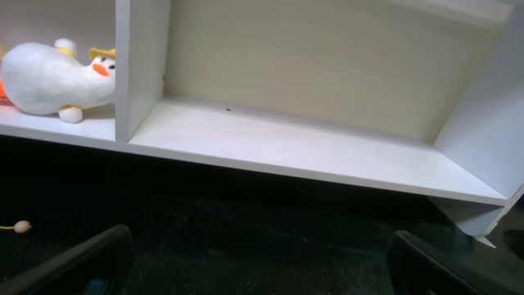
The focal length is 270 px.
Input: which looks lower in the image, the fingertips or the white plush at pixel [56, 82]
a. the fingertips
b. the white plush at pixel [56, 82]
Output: a
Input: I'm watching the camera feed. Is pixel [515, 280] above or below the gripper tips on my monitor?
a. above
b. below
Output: b
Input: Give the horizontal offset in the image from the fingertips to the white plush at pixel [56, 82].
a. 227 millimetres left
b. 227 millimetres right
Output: a
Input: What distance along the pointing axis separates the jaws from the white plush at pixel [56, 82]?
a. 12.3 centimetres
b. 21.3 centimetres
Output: b
